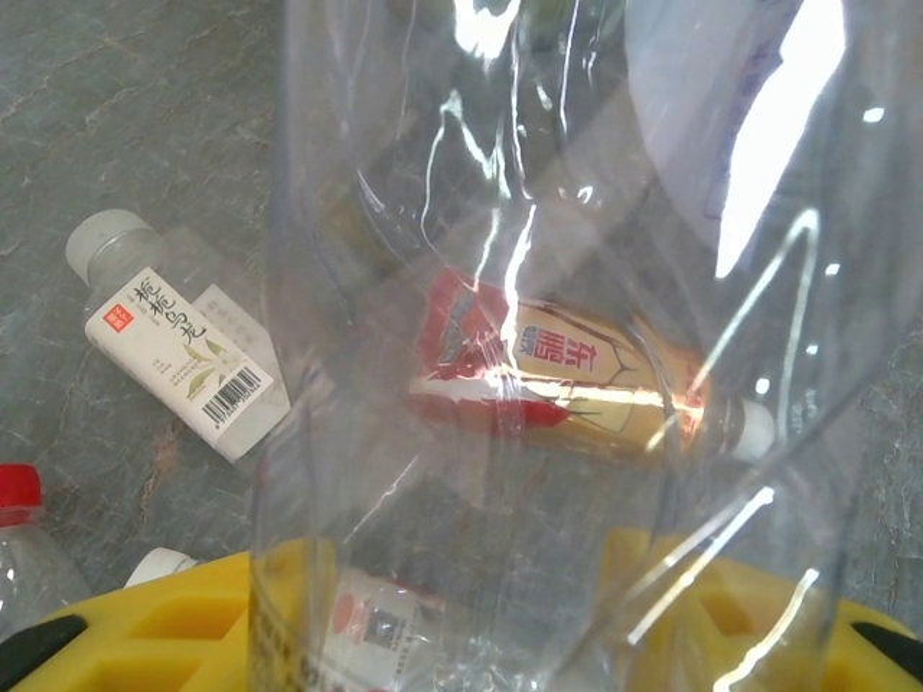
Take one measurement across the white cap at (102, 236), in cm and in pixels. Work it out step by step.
Actual size ≈ 3.6 cm
Edges: (70, 264), (131, 213)
Size in pixels = √((131 - 70)² + (264 - 213)²) = 80 px
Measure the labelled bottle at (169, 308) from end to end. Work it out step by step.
Actual size ≈ 12.8 cm
Edges: (76, 228), (287, 410)
Size in pixels = √((287 - 76)² + (410 - 228)²) = 279 px
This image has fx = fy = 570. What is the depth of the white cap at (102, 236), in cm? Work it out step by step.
Distance from the camera = focal length × actual size / size in pixels = 570 × 3.6 / 80 = 25.6 cm
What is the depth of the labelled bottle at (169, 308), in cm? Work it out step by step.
Distance from the camera = focal length × actual size / size in pixels = 570 × 12.8 / 279 = 26.2 cm
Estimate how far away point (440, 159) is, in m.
0.353
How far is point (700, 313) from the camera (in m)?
0.354
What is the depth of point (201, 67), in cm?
35.8
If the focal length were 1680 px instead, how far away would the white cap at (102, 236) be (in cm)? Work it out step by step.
Distance from the camera = focal length × actual size / size in pixels = 1680 × 3.6 / 80 = 75.6 cm
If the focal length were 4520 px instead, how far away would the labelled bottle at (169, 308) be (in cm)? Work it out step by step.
Distance from the camera = focal length × actual size / size in pixels = 4520 × 12.8 / 279 = 207.4 cm
